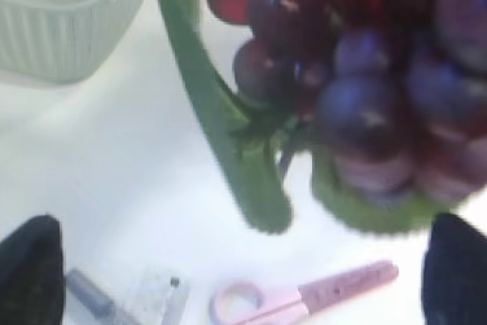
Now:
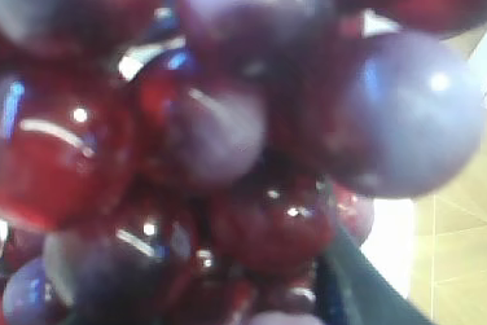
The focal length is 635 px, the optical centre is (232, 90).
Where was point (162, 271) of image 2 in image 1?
moved
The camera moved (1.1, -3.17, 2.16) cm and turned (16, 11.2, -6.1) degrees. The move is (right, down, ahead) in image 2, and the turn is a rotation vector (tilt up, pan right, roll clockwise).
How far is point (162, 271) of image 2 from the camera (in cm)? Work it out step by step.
Match in image 1: it moved, so can't triangulate
Depth by eye ~ 7.9 cm
